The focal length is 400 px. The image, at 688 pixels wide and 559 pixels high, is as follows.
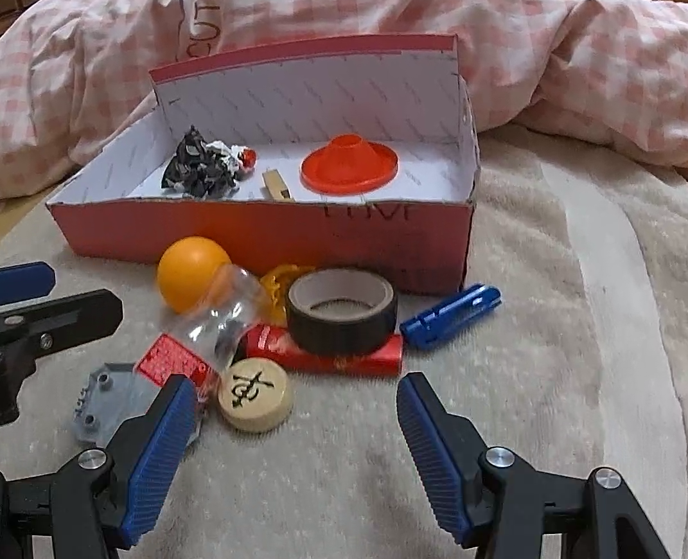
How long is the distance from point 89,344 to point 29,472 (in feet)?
0.272

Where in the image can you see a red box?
[234,232]

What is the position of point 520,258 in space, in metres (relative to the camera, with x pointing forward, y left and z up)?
(0.204, -0.098, 0.011)

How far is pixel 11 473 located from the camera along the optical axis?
4.94 inches

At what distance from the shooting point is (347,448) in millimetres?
141

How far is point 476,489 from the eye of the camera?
69 millimetres

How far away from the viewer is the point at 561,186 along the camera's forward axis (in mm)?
250

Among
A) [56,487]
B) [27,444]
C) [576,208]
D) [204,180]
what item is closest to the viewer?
[56,487]

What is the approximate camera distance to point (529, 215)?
0.228 metres

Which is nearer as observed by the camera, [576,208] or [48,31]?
[576,208]

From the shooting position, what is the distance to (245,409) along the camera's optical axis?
0.470ft

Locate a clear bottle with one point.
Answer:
[228,319]

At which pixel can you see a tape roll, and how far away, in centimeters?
(342, 319), 15.0 centimeters

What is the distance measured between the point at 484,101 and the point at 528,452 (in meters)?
0.247

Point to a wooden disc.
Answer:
(255, 396)

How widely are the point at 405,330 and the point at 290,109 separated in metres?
0.228

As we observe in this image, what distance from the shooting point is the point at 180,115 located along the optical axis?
0.330 meters

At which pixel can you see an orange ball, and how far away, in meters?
(191, 271), 0.174 meters

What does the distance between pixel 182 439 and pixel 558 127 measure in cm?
35.7

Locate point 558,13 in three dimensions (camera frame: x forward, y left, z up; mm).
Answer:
(224, -176, 204)

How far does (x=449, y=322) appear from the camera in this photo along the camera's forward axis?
0.168 m

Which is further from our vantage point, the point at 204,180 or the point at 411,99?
the point at 411,99

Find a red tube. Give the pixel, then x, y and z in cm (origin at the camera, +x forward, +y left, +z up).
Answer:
[368,362], at (15.9, -1.0, -3.4)
